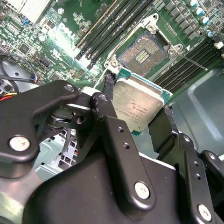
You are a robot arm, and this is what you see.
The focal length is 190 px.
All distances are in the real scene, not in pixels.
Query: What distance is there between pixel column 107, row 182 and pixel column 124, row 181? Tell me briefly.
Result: Roughly 8 millimeters in a straight line.
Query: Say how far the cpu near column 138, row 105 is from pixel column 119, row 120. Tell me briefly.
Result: Roughly 58 millimeters in a straight line.
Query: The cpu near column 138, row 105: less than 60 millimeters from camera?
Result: Nope
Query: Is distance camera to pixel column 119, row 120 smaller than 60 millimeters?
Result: Nope
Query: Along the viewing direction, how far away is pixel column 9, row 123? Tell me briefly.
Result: 68 millimeters or so.
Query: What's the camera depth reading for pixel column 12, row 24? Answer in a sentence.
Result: That's 256 millimeters.
